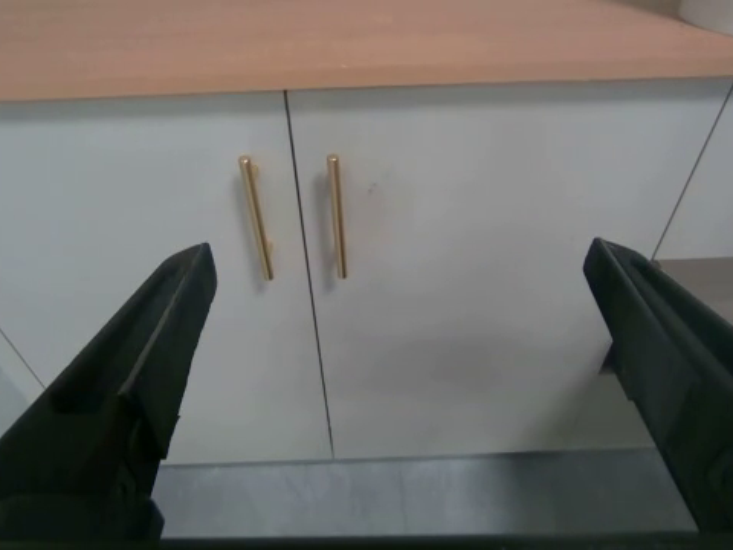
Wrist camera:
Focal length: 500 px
Prompt: What's the depth to the cabinet doors @ x=307, y=306? Answer in a sentence.
Response: The cabinet doors @ x=307, y=306 lies at roughly 56.9 cm from the camera.

Prompt: What's the distance from my viewpoint to the point at x=268, y=174? Answer in a sentence.
Response: In camera coordinates, the point at x=268, y=174 has a depth of 44.9 cm.

Prompt: Give me the range from the camera to the point at x=594, y=434. Answer in a sentence.
Response: In camera coordinates, the point at x=594, y=434 has a depth of 80.6 cm.

Prompt: Give the depth of the point at x=391, y=101 relative to the camera. Answer in a sentence.
Response: The point at x=391, y=101 appears at a camera distance of 40.6 cm.

Prompt: Is the point at x=536, y=188 nearer the camera than the point at x=393, y=422, or is it the reverse? Answer in a sentence.
Response: In the depth comparison of the point at x=536, y=188 and the point at x=393, y=422, the closer one is the point at x=536, y=188.

Prompt: The cabinet doors @ x=307, y=306 from the point at x=403, y=489, distance? Answer in a sentence.
Response: Measured point to point, the cabinet doors @ x=307, y=306 and the point at x=403, y=489 are 47.9 cm apart.

